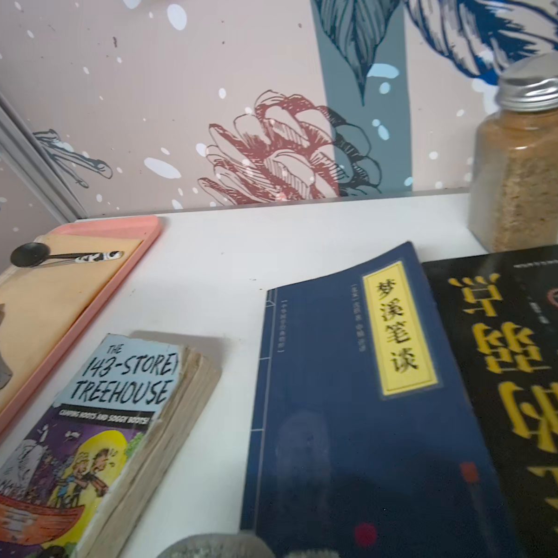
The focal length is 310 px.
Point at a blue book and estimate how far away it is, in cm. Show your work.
Location: (343, 423)
Endpoints: (247, 474), (467, 397)
Apparent size = √((467 − 247)² + (474 − 397)²) = 233 px
True size ≈ 13.5 cm
Depth = focal length × true size / apparent size = 310 × 13.5 / 233 = 18.0 cm
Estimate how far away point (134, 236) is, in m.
0.488
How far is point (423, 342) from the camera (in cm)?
19.8
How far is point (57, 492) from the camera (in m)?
0.199
